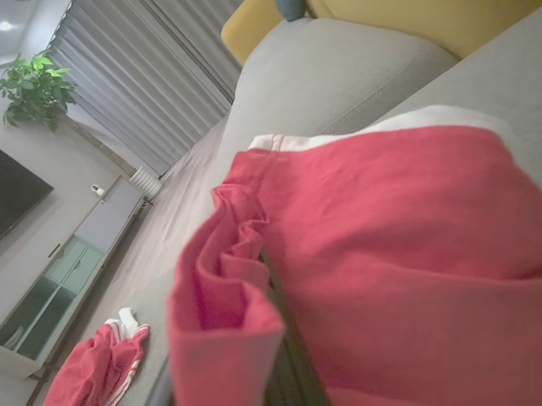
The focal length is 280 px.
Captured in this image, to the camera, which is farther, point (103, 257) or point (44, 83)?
point (44, 83)

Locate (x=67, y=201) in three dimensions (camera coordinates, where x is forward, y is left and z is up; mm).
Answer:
(2609, 2075, 24)

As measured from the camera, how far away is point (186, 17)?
3.06 metres

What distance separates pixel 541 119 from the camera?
191 mm

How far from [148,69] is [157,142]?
92.0 centimetres

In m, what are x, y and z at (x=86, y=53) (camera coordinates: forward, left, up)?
(3.185, 2.210, 1.803)

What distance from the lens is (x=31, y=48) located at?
121.91 inches

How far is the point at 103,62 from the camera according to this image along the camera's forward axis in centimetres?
325.1

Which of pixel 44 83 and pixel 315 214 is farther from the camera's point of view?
pixel 44 83

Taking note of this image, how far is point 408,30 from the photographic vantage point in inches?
23.16

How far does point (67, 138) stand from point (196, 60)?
5.825 feet

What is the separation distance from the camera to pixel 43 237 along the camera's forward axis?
221.9cm

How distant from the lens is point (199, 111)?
359.0cm

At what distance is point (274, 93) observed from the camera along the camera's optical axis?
77.3 centimetres

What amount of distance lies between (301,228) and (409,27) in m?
0.63

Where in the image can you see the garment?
(383, 253)

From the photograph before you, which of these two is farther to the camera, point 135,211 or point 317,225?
point 135,211

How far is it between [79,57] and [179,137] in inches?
58.73
